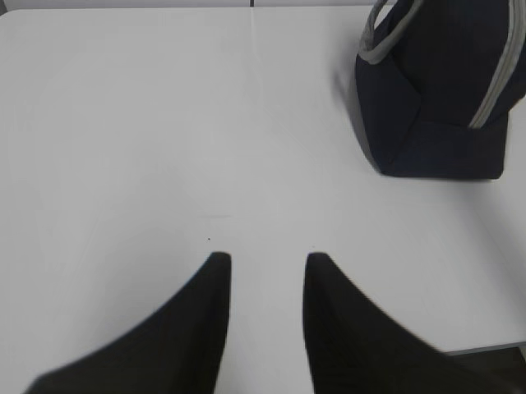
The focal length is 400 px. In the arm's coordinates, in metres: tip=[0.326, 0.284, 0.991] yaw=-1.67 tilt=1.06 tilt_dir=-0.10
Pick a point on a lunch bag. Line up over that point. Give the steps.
Lunch bag: pixel (436, 91)
Spot straight below the gripper: below the picture
Gap right in the picture ≈ 0.163 m
Gap up in the picture ≈ 0.268 m
Picture right, in the arm's axes = (cos(yaw), sin(yaw)) = (cos(-1.67), sin(-1.67)) = (-0.099, -0.995)
Picture up, in the arm's axes = (-sin(yaw), cos(yaw)) = (0.995, -0.099)
Move = gap right × picture right + gap up × picture up = 0.163 × (-0.099, -0.995) + 0.268 × (0.995, -0.099) = (0.251, -0.189) m
Goal = tip + move = (0.326, 0.284) + (0.251, -0.189) = (0.577, 0.095) m
Distance to move = √(0.251² + (-0.189)²) = 0.314 m
Lined up before moving (within 0.02 m)? 0.314 ≥ 0.02, so no
